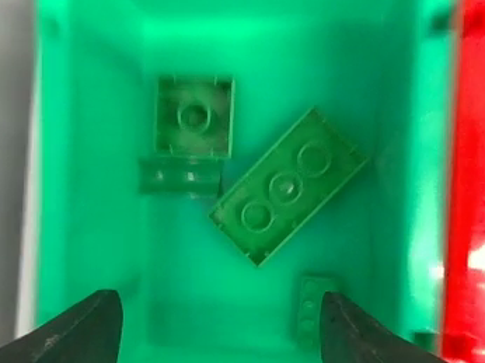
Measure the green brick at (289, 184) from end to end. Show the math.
Real size ≈ 6.1 cm
Edges: (234, 240), (340, 134)
Size in pixels = √((340 - 234)² + (240 - 134)²) = 150 px
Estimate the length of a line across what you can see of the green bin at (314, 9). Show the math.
Real size ≈ 11.6 cm
Edges: (43, 168), (444, 170)
Size in pixels = √((444 - 43)² + (170 - 168)²) = 401 px
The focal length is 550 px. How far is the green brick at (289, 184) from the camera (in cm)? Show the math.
Distance = focal length × real size / size in pixels = 550 × 6.1 / 150 = 22.4 cm
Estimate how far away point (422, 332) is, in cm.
15.4
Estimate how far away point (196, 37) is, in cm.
23.0
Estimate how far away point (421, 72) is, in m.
0.148
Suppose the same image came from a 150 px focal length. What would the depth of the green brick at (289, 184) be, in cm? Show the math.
Distance = focal length × real size / size in pixels = 150 × 6.1 / 150 = 6.1 cm
